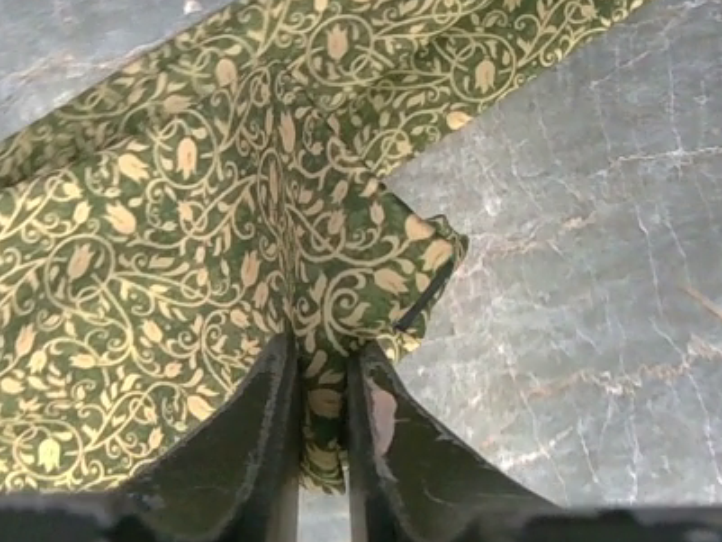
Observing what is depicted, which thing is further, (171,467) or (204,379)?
(204,379)

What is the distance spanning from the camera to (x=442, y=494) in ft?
0.257

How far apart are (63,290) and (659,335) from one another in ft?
0.562

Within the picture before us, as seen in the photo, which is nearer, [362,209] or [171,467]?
[171,467]

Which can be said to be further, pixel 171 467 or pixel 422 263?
pixel 422 263

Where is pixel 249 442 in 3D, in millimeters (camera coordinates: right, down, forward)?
(-14, 21, 94)

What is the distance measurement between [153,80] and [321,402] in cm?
9.9

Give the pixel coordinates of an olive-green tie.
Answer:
(150, 236)

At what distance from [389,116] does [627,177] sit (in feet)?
0.234

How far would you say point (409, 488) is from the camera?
8.0cm

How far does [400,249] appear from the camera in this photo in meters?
0.135

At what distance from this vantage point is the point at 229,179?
19.5 centimetres

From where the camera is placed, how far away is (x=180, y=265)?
199mm

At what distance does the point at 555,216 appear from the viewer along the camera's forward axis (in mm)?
222

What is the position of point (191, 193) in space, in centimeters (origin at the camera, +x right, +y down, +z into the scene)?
(-4.3, -1.9, 19.3)

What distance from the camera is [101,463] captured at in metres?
0.214

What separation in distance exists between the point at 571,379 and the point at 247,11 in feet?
0.462

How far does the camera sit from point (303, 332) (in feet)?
0.463
